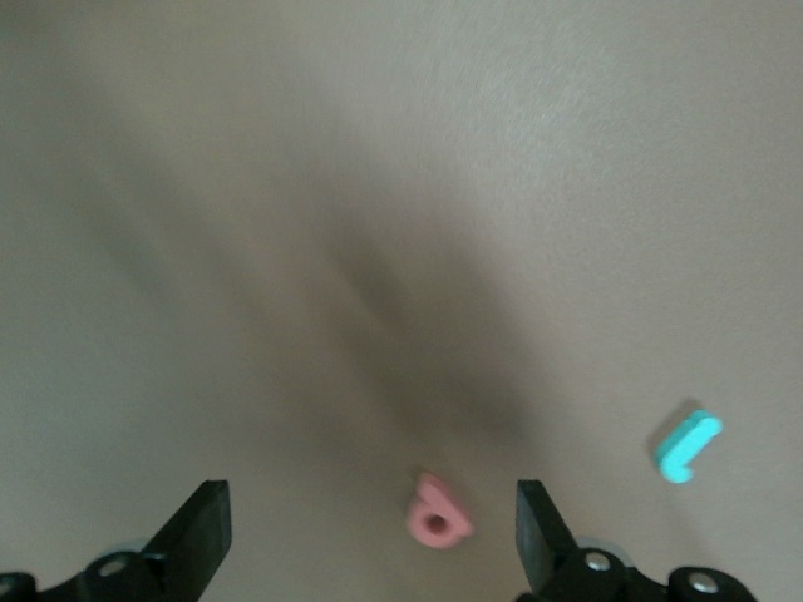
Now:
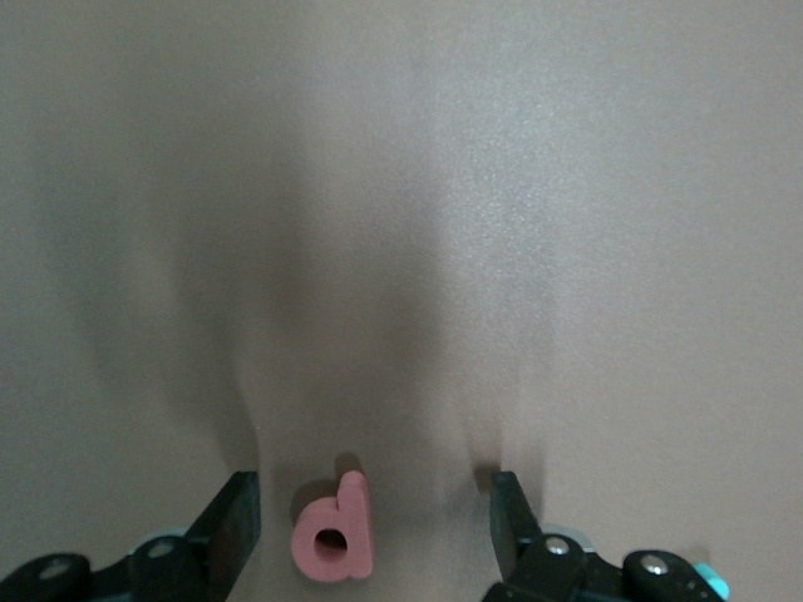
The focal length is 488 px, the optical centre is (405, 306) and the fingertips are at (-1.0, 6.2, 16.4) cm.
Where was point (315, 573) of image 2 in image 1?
[433, 543]
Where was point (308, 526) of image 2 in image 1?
[414, 514]
